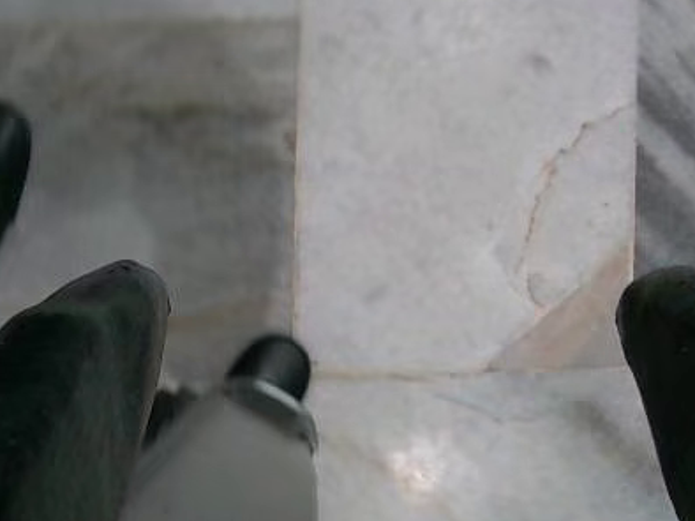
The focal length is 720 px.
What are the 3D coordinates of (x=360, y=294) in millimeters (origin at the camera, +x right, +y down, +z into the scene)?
(11, 29, 613)

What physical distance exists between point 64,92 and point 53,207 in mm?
98

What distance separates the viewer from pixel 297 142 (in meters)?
0.608

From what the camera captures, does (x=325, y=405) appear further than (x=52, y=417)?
Yes

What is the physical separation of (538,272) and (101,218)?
1.238 ft

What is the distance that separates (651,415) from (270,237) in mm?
529

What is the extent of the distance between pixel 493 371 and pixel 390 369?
87 millimetres

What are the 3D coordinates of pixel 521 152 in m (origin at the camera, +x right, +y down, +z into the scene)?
(0.148, -0.091, 0.610)

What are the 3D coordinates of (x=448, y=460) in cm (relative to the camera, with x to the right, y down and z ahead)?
(8.7, 17.1, 61.6)

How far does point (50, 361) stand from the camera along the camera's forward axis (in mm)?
68

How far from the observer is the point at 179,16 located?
60.3 cm

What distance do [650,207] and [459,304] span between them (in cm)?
18.3

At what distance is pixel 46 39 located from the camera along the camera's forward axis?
603 millimetres

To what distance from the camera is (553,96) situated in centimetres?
60.8

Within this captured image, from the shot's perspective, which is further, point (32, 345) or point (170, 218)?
point (170, 218)

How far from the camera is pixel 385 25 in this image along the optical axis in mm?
604

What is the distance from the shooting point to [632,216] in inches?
24.14

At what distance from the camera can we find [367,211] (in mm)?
611

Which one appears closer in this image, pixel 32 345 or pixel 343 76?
pixel 32 345

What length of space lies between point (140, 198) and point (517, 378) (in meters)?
0.358

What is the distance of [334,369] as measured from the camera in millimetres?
615
